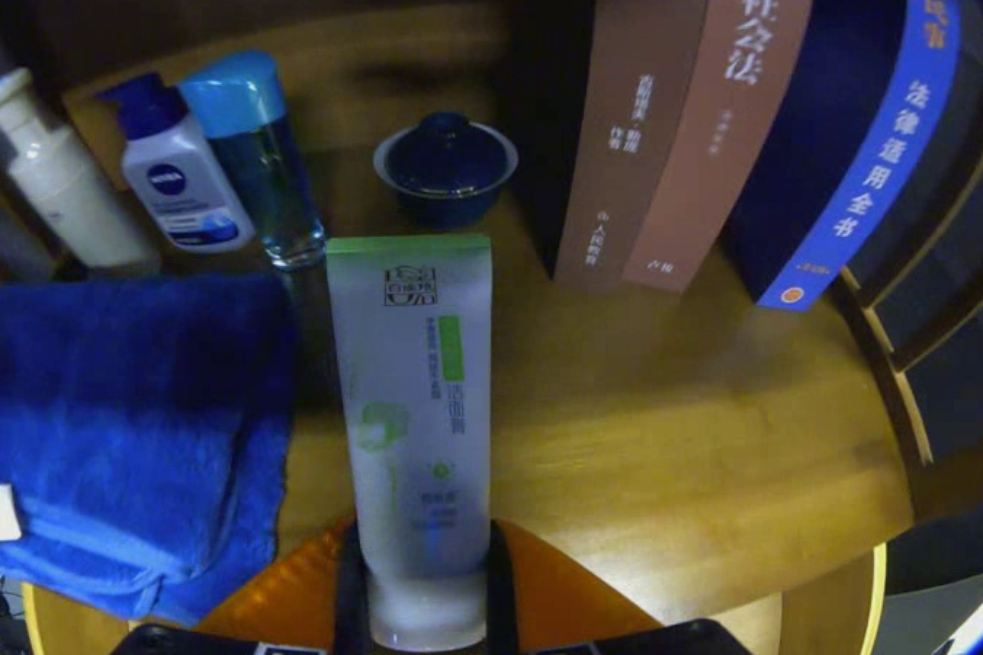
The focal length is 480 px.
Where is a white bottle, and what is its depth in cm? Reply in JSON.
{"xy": [170, 170], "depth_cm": 20.9}
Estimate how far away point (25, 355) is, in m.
0.157
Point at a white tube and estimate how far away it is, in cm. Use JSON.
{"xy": [410, 283], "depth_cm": 10.0}
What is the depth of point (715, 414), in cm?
19.5
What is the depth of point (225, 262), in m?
0.275
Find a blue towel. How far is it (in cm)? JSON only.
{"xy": [112, 388], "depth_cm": 15.4}
